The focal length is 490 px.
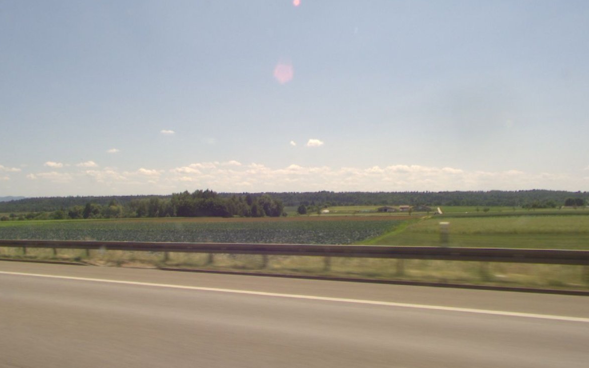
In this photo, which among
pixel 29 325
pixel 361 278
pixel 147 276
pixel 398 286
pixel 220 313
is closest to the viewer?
pixel 29 325

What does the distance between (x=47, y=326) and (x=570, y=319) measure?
789 centimetres

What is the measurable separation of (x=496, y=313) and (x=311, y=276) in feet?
17.7

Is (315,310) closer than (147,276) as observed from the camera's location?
Yes

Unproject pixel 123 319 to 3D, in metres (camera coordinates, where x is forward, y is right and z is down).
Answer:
(7.42, -2.70, 2.05)

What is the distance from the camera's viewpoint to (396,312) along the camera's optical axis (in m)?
8.28

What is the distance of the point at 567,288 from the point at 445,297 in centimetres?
259

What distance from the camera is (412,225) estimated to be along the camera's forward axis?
7340 centimetres

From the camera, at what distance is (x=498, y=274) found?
11.9m

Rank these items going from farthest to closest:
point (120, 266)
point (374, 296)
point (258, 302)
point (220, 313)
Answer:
point (120, 266), point (374, 296), point (258, 302), point (220, 313)

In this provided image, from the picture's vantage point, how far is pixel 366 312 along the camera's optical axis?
26.8ft

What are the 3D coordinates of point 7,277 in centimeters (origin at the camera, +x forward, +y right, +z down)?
(558, -345, 107)

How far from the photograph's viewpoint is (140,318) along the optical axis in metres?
7.48

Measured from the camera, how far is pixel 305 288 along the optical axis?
11.1 meters

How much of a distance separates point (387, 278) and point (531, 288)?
120 inches

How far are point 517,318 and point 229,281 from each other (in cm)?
689

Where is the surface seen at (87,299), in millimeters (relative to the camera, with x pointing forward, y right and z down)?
(9261, -4099, 2196)

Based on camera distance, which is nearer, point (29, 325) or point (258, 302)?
point (29, 325)

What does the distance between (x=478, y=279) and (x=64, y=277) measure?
419 inches

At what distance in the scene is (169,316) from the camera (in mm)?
7758

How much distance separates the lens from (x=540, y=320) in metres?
7.61

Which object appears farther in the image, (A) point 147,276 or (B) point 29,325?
(A) point 147,276

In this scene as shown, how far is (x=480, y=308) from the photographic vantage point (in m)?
8.68
